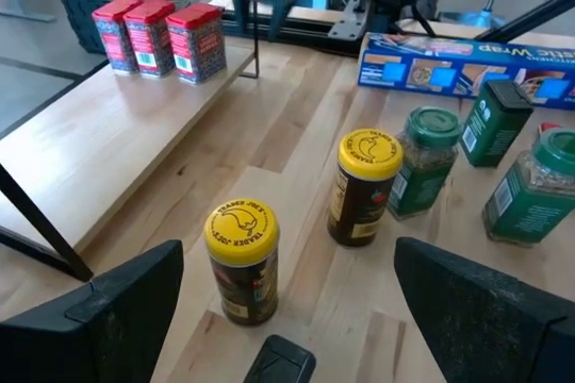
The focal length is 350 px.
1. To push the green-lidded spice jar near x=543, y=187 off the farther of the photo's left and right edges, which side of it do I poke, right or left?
right
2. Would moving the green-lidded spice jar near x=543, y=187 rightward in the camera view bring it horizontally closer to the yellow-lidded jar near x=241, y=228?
no
